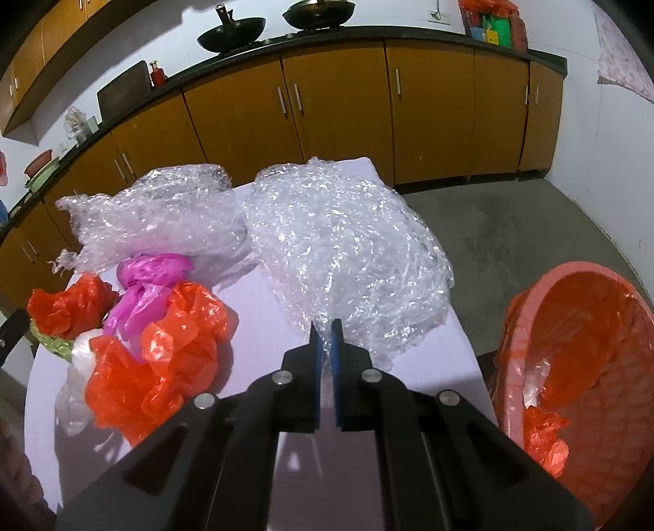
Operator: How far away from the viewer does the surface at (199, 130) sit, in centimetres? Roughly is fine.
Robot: 77cm
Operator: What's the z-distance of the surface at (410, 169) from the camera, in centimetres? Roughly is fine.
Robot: 102cm
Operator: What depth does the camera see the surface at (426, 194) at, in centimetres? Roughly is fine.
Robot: 113cm
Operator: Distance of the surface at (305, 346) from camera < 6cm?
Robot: no
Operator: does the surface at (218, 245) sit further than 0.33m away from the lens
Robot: no
